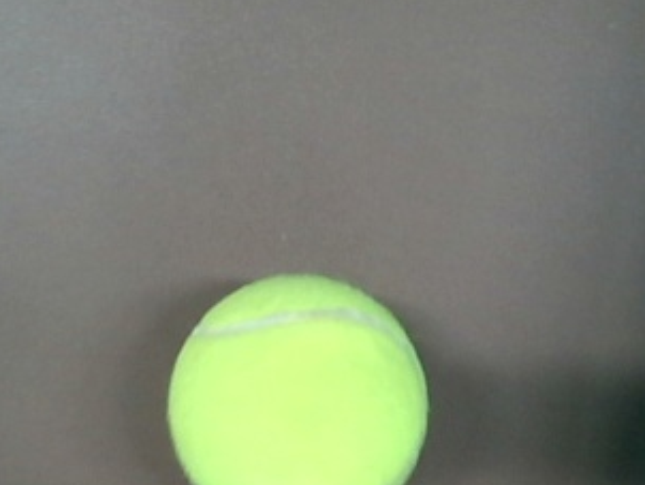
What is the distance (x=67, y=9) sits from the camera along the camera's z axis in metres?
0.24

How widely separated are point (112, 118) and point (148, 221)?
0.03 meters

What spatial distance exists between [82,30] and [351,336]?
0.382ft

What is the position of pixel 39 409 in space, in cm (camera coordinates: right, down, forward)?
(-8.4, 4.9, 24.1)

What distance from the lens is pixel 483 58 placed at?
243 millimetres

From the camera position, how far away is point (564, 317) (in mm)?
246

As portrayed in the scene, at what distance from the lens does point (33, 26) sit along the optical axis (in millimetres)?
238

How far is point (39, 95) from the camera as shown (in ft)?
0.78

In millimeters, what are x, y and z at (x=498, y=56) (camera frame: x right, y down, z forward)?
(50, -53, 243)

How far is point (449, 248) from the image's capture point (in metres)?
0.24

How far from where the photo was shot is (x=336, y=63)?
24.1 centimetres

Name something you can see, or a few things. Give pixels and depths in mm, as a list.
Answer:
- ball (300, 404): 196 mm

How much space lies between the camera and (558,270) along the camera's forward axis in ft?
0.81

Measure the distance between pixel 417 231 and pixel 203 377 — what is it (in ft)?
0.26

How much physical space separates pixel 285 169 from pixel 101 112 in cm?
5.4
